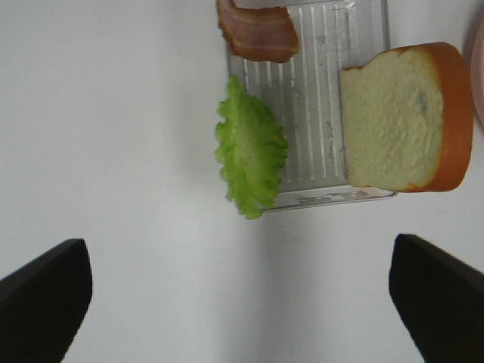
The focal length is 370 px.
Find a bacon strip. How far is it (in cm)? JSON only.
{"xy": [259, 34], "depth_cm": 34.3}
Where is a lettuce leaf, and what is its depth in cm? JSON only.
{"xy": [251, 153], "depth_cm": 32.6}
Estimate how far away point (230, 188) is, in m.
0.270
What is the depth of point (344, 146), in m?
0.353
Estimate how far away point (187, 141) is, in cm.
35.2
